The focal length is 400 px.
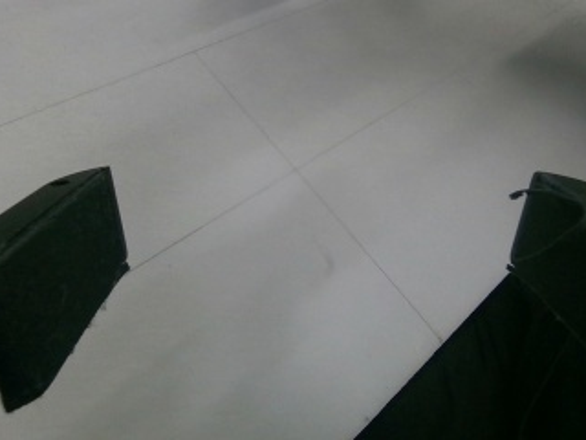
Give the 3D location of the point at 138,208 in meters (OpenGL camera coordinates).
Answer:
(-0.069, 0.005, -0.176)

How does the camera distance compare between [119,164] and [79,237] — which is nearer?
[79,237]

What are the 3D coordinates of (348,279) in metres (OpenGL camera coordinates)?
(0.026, -0.028, -0.184)

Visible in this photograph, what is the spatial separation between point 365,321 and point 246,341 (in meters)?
0.05

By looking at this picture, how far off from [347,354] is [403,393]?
0.03 m

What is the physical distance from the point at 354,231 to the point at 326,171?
0.117 feet

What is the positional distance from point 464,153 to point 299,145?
10.1cm

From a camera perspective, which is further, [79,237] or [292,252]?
[292,252]

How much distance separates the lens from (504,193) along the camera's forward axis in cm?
22.9

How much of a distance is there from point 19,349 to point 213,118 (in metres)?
0.16

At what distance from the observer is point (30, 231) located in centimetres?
6.1

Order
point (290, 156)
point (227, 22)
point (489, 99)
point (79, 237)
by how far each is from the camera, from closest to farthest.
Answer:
point (79, 237), point (290, 156), point (227, 22), point (489, 99)

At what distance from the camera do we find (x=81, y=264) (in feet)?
0.24

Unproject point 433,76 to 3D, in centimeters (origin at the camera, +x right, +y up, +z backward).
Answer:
(9.1, 9.4, -25.8)

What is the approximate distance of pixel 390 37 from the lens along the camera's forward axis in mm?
265

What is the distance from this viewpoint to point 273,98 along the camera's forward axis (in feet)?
0.72

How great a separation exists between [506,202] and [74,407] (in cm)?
23.0

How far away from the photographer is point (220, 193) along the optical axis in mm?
189

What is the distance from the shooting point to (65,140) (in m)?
0.18

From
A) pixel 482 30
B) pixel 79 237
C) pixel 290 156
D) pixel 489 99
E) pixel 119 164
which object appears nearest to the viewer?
pixel 79 237

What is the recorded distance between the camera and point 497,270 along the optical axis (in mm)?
205

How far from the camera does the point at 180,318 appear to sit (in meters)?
0.16

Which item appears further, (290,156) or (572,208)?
(290,156)
